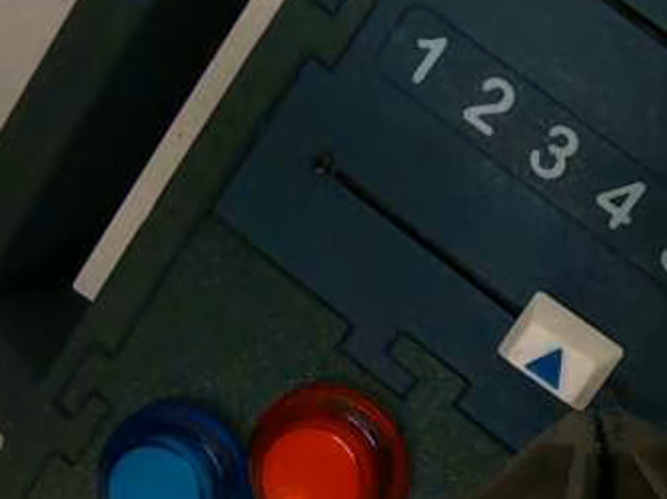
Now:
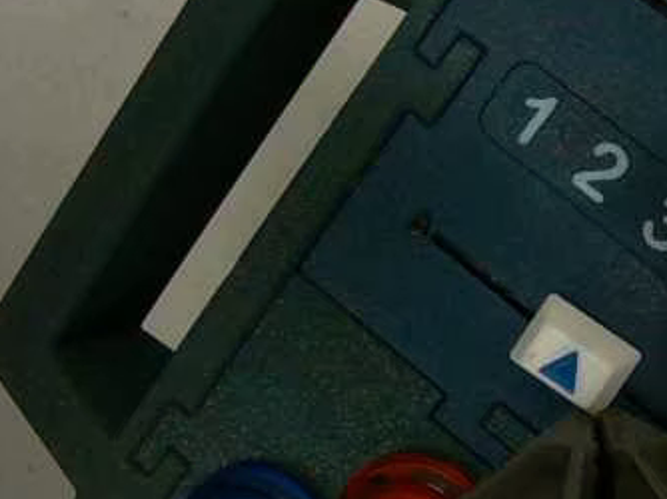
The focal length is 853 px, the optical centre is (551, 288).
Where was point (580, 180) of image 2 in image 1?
[470, 115]
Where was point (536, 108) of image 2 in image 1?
[427, 49]
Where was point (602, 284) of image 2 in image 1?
[494, 213]
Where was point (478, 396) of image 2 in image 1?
[383, 325]
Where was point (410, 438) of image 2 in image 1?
[320, 369]
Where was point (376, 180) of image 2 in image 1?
[281, 123]
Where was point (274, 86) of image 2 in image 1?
[190, 45]
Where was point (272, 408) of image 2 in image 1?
[189, 346]
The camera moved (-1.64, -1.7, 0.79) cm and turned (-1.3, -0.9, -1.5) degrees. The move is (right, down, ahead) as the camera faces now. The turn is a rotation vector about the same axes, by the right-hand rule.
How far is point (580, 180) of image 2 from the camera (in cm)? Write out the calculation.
Match in image 1: (470, 115)
Lens distortion: small
Corrected for the turn = (470, 115) rotated by (1.3, 0.9, 1.5) degrees = (488, 93)
Disparity in x = 488 − 580 = -92 px
Pixels from centre = 488 − 551 = -63 px
Depth = (focal length × move right − pixels from centre × move ahead) / disparity = (853 × (-1.64) − (-63) × 0.79) / (-92) = (-1398.92 − (-49.77)) / (-92) = -1349.15 / (-92) = 14.7 cm
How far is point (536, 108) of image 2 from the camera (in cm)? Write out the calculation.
Match in image 1: (427, 49)
Lens distortion: small
Corrected for the turn = (427, 49) rotated by (1.3, 0.9, 1.5) degrees = (446, 26)
Disparity in x = 446 − 536 = -90 px
Pixels from centre = 446 − 551 = -105 px
Depth = (focal length × move right − pixels from centre × move ahead) / disparity = (853 × (-1.64) − (-105) × 0.79) / (-90) = (-1398.92 − (-82.95)) / (-90) = -1315.97 / (-90) = 14.6 cm
